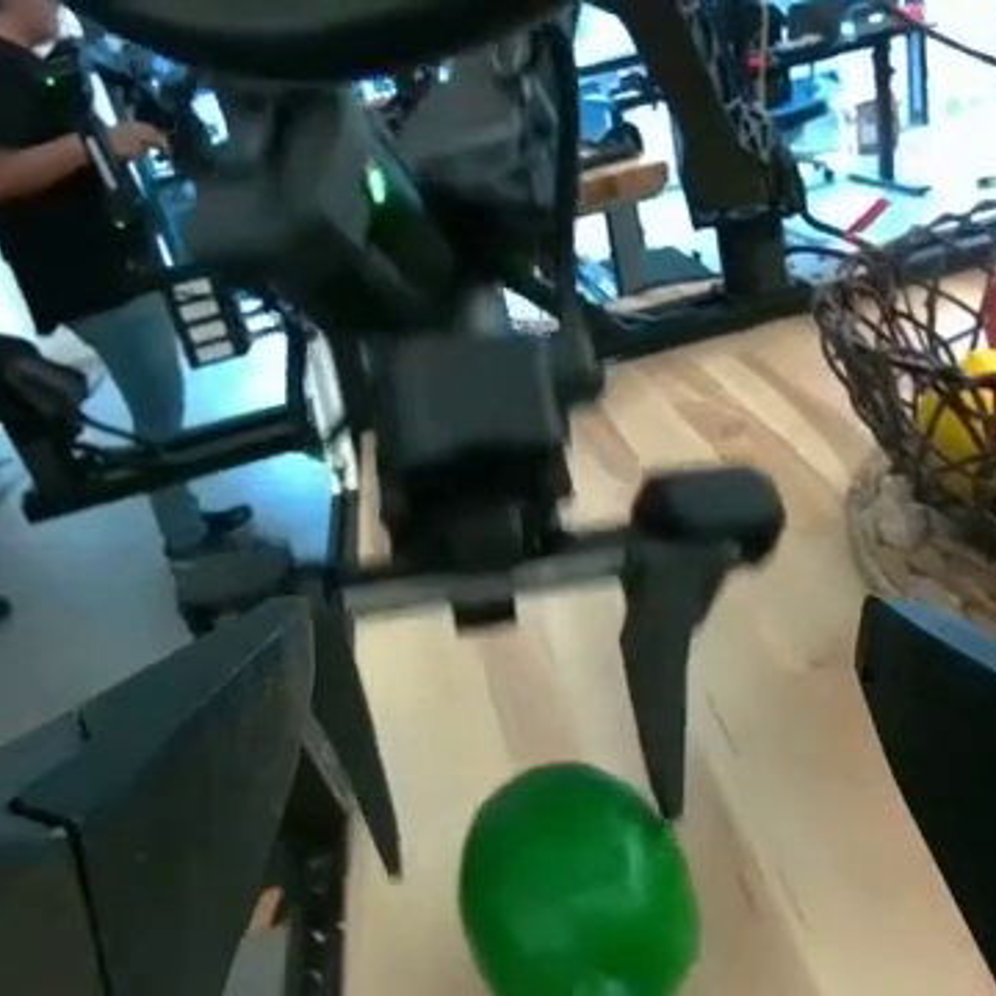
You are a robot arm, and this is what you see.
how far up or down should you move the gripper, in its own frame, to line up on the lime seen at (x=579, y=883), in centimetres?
It's 11.7 centimetres down.
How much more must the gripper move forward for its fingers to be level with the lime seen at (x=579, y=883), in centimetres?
8.5 centimetres more.
